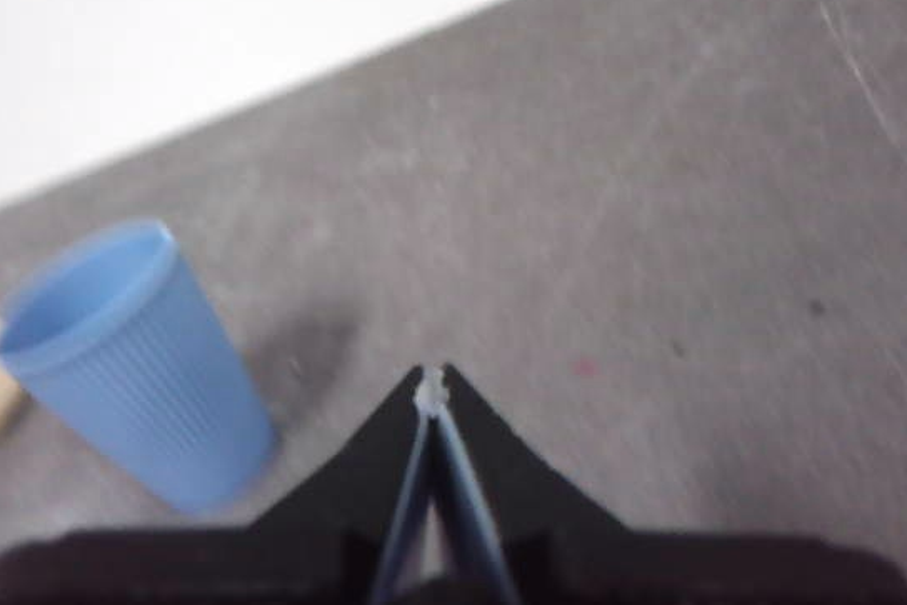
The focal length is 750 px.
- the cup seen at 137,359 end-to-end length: 0.128 metres
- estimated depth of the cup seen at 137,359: 0.283 metres
